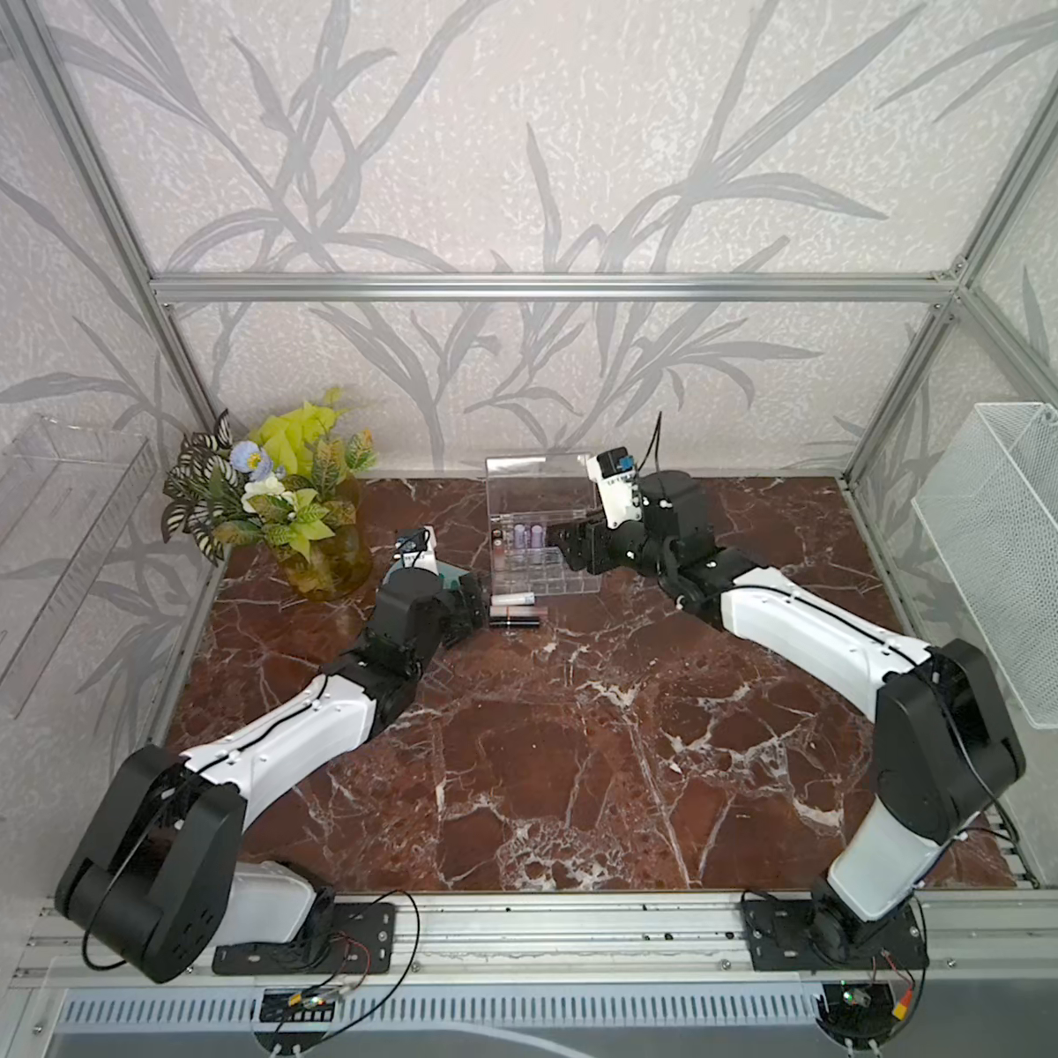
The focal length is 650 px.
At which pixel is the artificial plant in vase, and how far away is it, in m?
(288, 486), 0.905 m
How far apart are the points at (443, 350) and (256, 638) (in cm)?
55.0
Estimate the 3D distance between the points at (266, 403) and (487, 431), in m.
0.392
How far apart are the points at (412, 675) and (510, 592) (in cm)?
38.4
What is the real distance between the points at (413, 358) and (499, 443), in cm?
23.1
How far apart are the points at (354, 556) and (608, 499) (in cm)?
48.5
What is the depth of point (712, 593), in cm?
63.7
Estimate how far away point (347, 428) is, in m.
1.192
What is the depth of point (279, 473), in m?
0.911
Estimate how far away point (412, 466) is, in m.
1.266
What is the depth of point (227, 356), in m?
1.071
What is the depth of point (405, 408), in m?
1.160
